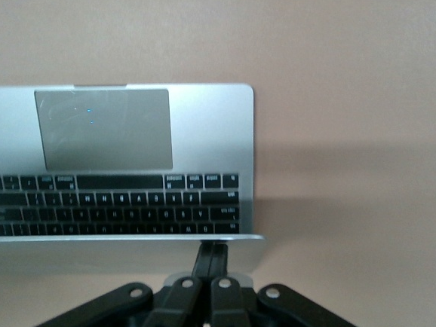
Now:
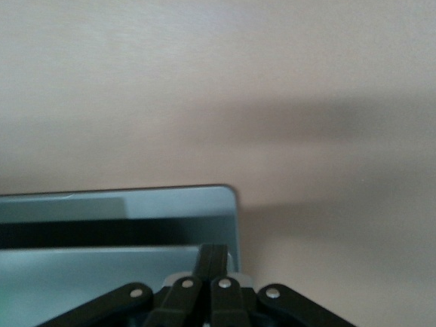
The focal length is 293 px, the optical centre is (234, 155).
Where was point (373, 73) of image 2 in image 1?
[357, 4]
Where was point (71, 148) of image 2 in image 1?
[131, 51]
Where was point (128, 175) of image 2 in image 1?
[173, 75]
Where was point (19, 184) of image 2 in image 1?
[86, 79]
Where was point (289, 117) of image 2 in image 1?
[296, 34]
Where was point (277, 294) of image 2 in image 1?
on the gripper
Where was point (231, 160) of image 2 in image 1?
[252, 65]
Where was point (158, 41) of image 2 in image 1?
out of view
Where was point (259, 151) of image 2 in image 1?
[273, 60]
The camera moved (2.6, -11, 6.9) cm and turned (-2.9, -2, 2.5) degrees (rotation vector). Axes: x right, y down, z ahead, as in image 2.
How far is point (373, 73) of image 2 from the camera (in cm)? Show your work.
In image 1: (357, 4)
Lens distortion: small
With the camera's turn undone = (357, 4) rotated by (2.9, 2, -2.5) degrees = (366, -24)
Parallax in y = -24 - 73 = -97 px
Pixels from centre = -24 - 155 = -179 px
Depth = (focal length × move down - pixels from centre × move ahead) / parallax = (293 × (-11) - (-179) × 6.9) / (-97) = (-3223 - (-1235.1)) / (-97) = -1987.9 / (-97) = 20.5 cm
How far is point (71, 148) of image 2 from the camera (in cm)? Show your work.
In image 1: (131, 51)
Lens distortion: small
With the camera's turn undone = (131, 51) rotated by (2.9, 2, -2.5) degrees = (136, 40)
Parallax in y = 40 - 148 = -108 px
Pixels from centre = 40 - 155 = -115 px
Depth = (focal length × move down - pixels from centre × move ahead) / parallax = (293 × (-11) - (-115) × 6.9) / (-108) = (-3223 - (-793.5)) / (-108) = -2429.5 / (-108) = 22.5 cm
